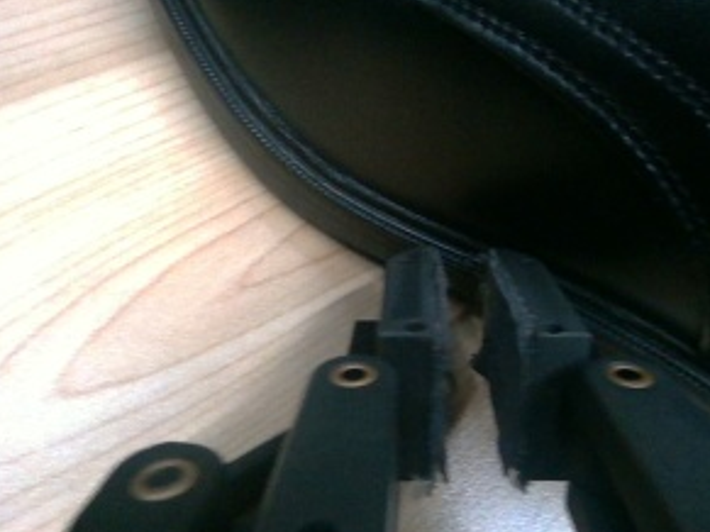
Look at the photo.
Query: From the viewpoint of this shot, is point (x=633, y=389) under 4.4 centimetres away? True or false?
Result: false
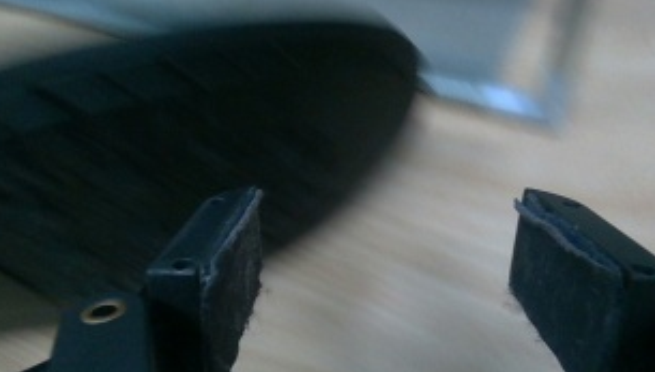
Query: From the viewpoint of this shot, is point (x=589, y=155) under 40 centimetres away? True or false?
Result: true
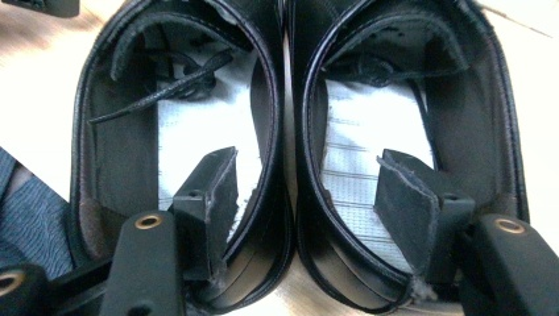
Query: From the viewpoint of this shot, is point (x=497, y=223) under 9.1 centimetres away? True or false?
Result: true
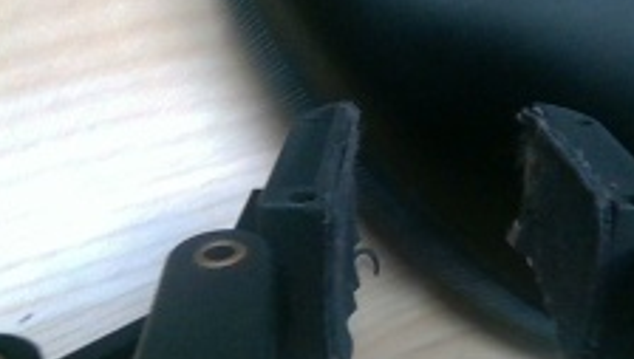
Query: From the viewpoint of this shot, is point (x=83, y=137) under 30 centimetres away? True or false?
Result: true
